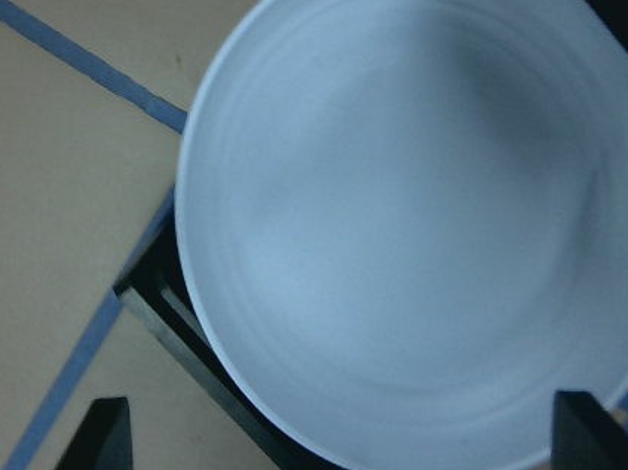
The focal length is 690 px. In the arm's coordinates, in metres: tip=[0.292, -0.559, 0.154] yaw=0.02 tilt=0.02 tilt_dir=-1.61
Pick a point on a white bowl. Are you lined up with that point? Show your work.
White bowl: at (432, 203)
Spot straight below the gripper: (315, 260)
Error right in the picture ~ 0.050 m
Error up in the picture ~ 0.022 m
Picture right, in the arm's axes = (cos(yaw), sin(yaw)) = (cos(0.02), sin(0.02)) = (1.000, 0.020)
Picture up, in the arm's axes = (-sin(yaw), cos(yaw)) = (-0.020, 1.000)
Move = error right * picture right + error up * picture up = 0.050 * (1.000, 0.020) + 0.022 * (-0.020, 1.000) = (0.050, 0.023) m
New position = tip + move = (0.292, -0.559) + (0.050, 0.023) = (0.342, -0.536) m
Length of the move = sqrt(0.050**2 + 0.023**2) = 0.055 m
Lined up (within 0.02 m)? 0.055 >= 0.02, so no
